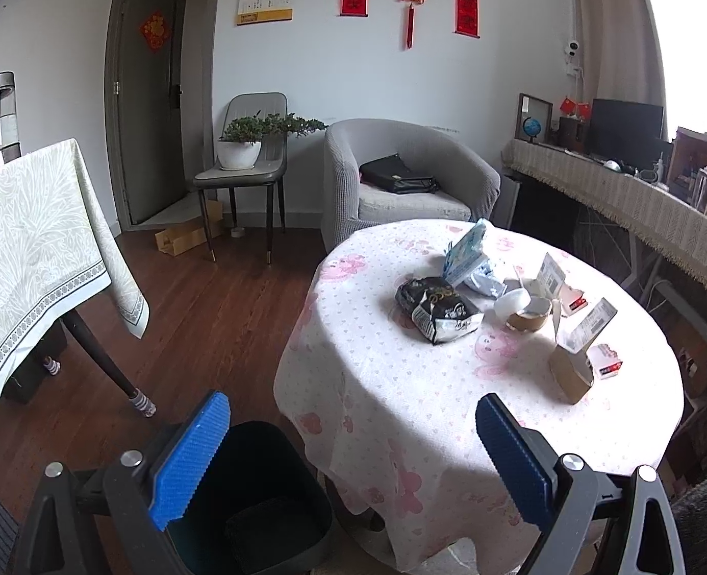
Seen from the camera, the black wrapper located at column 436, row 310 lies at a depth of 26.9 centimeters.
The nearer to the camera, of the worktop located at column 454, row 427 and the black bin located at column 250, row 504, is the worktop.
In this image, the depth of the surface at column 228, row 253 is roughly 155.5 centimeters.
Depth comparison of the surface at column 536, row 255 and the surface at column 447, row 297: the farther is the surface at column 536, row 255.
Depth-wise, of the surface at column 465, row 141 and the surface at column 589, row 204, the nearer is the surface at column 589, row 204.
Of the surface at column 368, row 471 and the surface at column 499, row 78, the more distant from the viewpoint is the surface at column 499, row 78.
